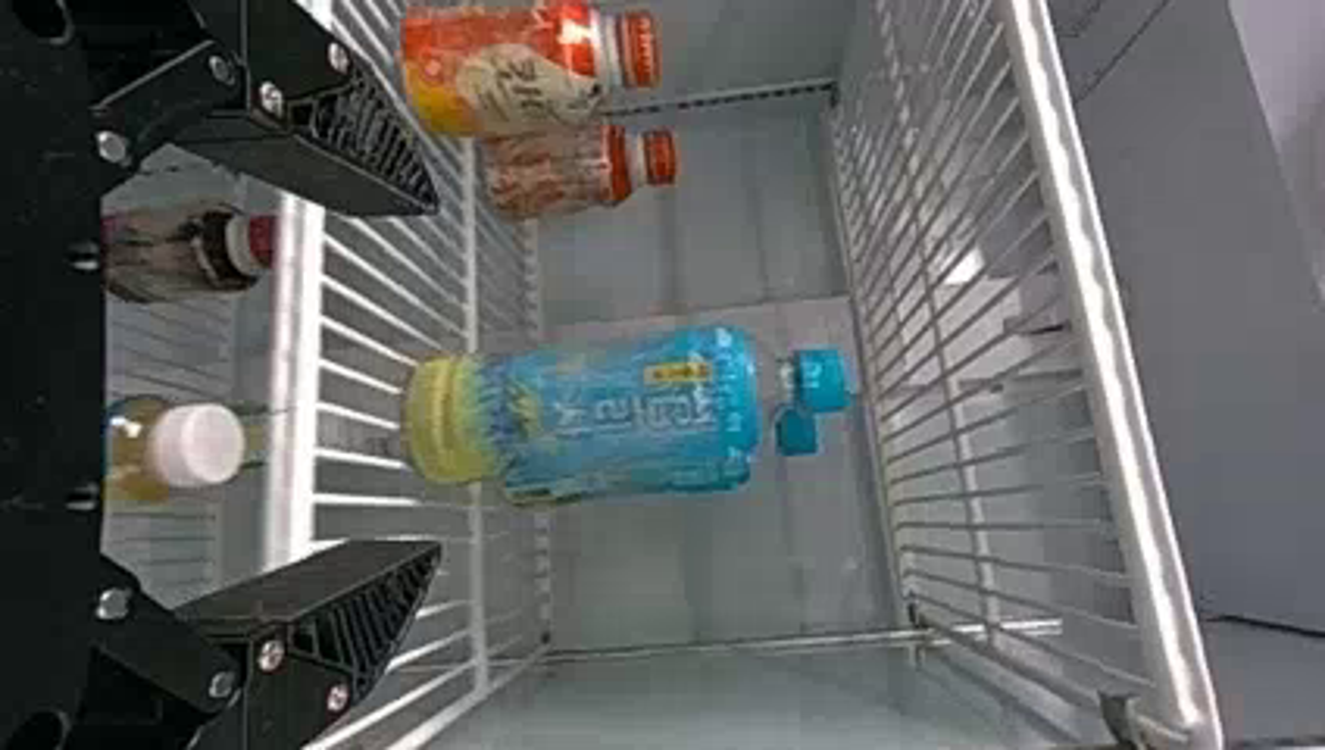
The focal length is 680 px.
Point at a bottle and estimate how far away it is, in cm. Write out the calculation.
Pixel: (514, 70)
Edges: (405, 73), (658, 63)
Span in pixels = √((658 - 405)² + (73 - 63)²) = 253 px
Actual span ≈ 12.7 cm
Distance = focal length · actual span / span in pixels = 680 · 12.7 / 253 = 34.1 cm
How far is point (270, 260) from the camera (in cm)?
47.9
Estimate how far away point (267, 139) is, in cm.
12.4
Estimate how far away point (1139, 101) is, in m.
0.489
